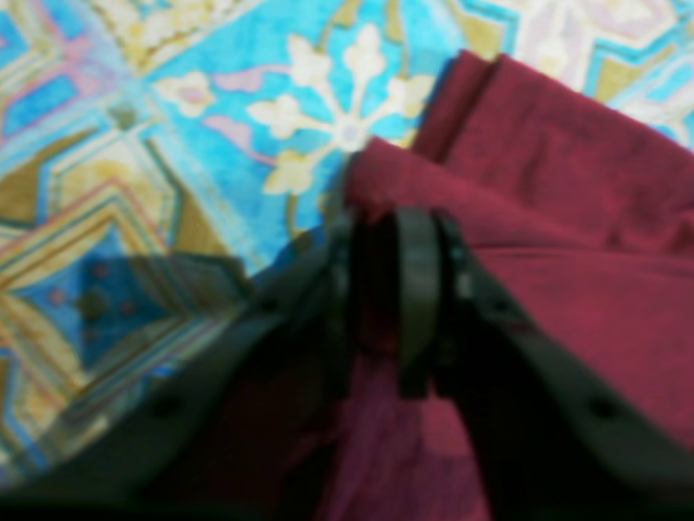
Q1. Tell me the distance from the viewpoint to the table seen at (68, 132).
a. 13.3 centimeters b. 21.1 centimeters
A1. a

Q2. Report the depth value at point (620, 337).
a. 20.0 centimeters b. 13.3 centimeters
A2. b

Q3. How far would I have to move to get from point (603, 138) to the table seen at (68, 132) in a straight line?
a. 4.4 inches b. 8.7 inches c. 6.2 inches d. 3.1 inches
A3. c

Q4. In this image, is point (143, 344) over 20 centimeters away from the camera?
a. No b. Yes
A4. a

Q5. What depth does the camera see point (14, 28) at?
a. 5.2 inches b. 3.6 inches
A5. a

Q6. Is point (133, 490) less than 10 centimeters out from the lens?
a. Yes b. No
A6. a

